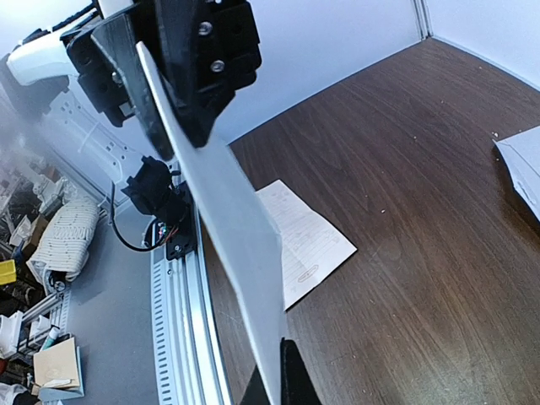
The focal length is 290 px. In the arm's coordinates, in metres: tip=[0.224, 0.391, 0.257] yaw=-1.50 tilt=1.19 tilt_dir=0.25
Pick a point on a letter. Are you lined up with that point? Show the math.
Letter: pixel (304, 240)
Spot straight below the gripper: (370, 386)
Offset right in the image ≈ -0.059 m
Offset up in the image ≈ 0.205 m
Image right, in the arm's axes = (cos(yaw), sin(yaw)) = (cos(-1.50), sin(-1.50)) = (0.071, -0.997)
Image up, in the arm's axes = (-sin(yaw), cos(yaw)) = (0.997, 0.071)
Move = offset right * image right + offset up * image up = -0.059 * (0.071, -0.997) + 0.205 * (0.997, 0.071) = (0.200, 0.073) m
Target = tip + move = (0.224, 0.391) + (0.200, 0.073) = (0.424, 0.464) m
Distance to move = sqrt(0.200^2 + 0.073^2) = 0.213 m
Lined up (within 0.02 m)? 0.213 >= 0.02, so no
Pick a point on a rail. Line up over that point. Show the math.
Rail: pixel (181, 337)
Spot straight below the gripper: (370, 386)
Offset right in the image ≈ -0.269 m
Offset up in the image ≈ 0.088 m
Image right, in the arm's axes = (cos(yaw), sin(yaw)) = (cos(-1.50), sin(-1.50)) = (0.071, -0.997)
Image up, in the arm's axes = (-sin(yaw), cos(yaw)) = (0.997, 0.071)
Move = offset right * image right + offset up * image up = -0.269 * (0.071, -0.997) + 0.088 * (0.997, 0.071) = (0.069, 0.274) m
Target = tip + move = (0.224, 0.391) + (0.069, 0.274) = (0.293, 0.665) m
Distance to move = sqrt(0.069^2 + 0.274^2) = 0.283 m
Lined up before moving (within 0.02 m)? 0.283 >= 0.02, so no
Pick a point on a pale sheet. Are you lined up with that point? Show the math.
Pale sheet: pixel (519, 164)
Spot straight below the gripper: (370, 386)
Offset right in the image ≈ 0.286 m
Offset up in the image ≈ 0.223 m
Image right, in the arm's axes = (cos(yaw), sin(yaw)) = (cos(-1.50), sin(-1.50)) = (0.071, -0.997)
Image up, in the arm's axes = (-sin(yaw), cos(yaw)) = (0.997, 0.071)
Move = offset right * image right + offset up * image up = 0.286 * (0.071, -0.997) + 0.223 * (0.997, 0.071) = (0.243, -0.269) m
Target = tip + move = (0.224, 0.391) + (0.243, -0.269) = (0.467, 0.122) m
Distance to move = sqrt(0.243^2 + (-0.269)^2) = 0.363 m
Lined up (within 0.02 m)? 0.363 >= 0.02, so no
